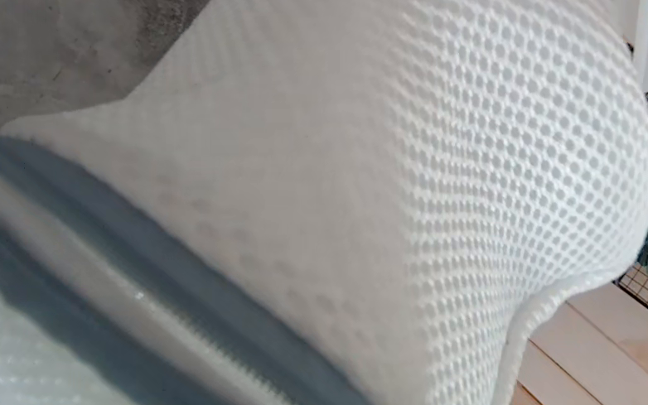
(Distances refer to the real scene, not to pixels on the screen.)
- straight-line distance point <21, 4> to point <619, 131>: 17 cm
- deeper of point <501, 195> and point <548, 385>: Point <548, 385>
- range point <524, 161> to point <501, 195>: 1 cm
- point <597, 84> distance from viewpoint: 12 cm
- nearest to cam (point <619, 131>|point <23, 60>): Point <619, 131>
- point <548, 385>–point <597, 84> distance: 69 cm
